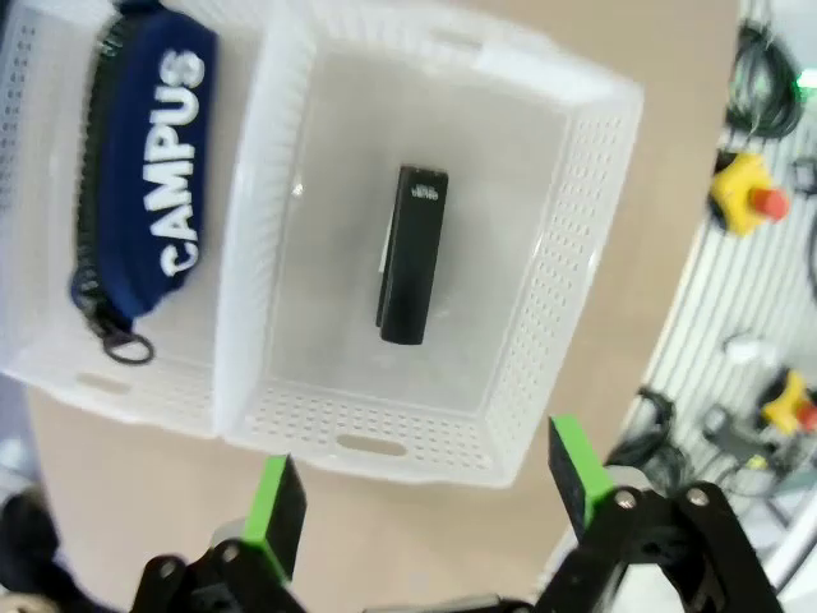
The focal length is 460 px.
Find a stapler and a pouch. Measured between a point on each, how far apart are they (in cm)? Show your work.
Stapler: at (411, 256), depth ≈ 28.7 cm
Pouch: at (142, 167), depth ≈ 23.8 cm
Difference in the image plane ≈ 17.1 cm
Depth difference = 28.7 - 23.8 = 4.9 cm
Straight-line distance = sqrt(difference in the image plane^2 + depth difference^2) = sqrt(17.1^2 + 4.9^2) = 17.8 cm
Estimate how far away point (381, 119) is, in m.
0.298
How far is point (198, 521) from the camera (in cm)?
41.0
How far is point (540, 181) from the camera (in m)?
0.320
